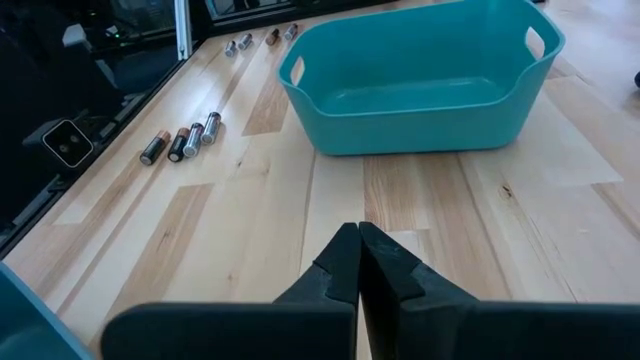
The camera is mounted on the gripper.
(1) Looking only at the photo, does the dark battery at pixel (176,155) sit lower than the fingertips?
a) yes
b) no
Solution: b
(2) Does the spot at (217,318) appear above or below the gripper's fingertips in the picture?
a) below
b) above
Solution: a
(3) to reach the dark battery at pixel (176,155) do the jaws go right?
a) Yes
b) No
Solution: b
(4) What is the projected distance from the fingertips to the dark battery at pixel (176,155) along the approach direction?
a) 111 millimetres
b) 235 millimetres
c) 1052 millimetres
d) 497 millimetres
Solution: b
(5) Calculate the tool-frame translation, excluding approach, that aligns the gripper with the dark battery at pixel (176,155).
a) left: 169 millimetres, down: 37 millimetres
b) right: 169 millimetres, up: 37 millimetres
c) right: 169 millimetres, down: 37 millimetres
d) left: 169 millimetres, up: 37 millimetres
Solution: a
